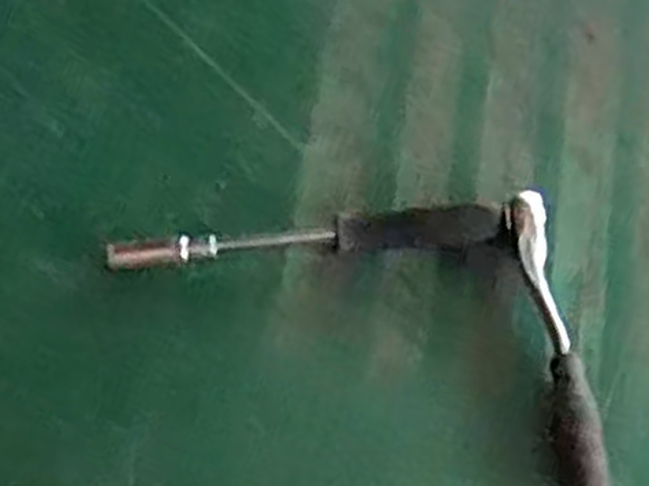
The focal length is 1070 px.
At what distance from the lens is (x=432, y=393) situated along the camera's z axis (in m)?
0.501

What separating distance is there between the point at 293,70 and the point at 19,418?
22.0 centimetres

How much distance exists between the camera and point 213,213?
535mm

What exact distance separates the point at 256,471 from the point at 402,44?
23.5 centimetres

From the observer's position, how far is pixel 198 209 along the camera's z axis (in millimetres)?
537

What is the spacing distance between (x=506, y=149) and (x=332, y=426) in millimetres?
165

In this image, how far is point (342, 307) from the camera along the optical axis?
0.518 meters

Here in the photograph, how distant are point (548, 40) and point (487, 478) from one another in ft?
0.768

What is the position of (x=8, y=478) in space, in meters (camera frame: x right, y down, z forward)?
(-0.143, 0.107, 0.501)

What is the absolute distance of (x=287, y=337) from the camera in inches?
20.24

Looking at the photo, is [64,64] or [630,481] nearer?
[630,481]

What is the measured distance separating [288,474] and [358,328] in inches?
2.98

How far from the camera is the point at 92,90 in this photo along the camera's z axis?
1.882 ft

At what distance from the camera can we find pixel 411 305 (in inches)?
20.29

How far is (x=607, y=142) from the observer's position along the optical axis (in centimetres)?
53.5

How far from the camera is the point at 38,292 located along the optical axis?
53.4 centimetres

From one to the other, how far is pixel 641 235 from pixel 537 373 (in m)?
0.091

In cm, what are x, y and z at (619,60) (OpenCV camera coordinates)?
(15.5, -9.6, 55.3)

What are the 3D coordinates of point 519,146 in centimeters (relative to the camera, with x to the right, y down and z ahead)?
(9.9, -4.9, 53.9)

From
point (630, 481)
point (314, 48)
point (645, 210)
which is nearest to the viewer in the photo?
point (630, 481)

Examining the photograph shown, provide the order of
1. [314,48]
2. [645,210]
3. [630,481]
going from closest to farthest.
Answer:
[630,481] → [645,210] → [314,48]

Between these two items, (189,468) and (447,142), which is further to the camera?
(447,142)

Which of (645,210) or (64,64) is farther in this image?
(64,64)
